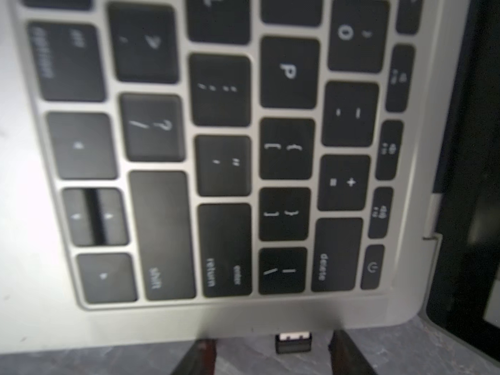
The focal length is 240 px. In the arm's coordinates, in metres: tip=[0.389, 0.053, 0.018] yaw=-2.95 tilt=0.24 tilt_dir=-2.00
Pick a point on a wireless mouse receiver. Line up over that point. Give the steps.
Wireless mouse receiver: at (293, 342)
Spot straight below the gripper: (271, 344)
Error right in the image ≈ 0.007 m
Error up in the image ≈ 0.002 m
Image right, in the arm's axes = (cos(yaw), sin(yaw)) = (cos(-2.95), sin(-2.95)) = (-0.982, -0.190)
Image up, in the arm's axes = (-sin(yaw), cos(yaw)) = (0.190, -0.982)
Move = error right × image right + error up × image up = 0.007 × (-0.982, -0.190) + 0.002 × (0.190, -0.982) = (-0.006, -0.003) m
Goal = tip + move = (0.389, 0.053) + (-0.006, -0.003) = (0.383, 0.050) m
Distance to move = √((-0.006)² + (-0.003)²) = 0.007 m
Lined up before moving (within 0.02 m)? 0.007 < 0.02, so yes
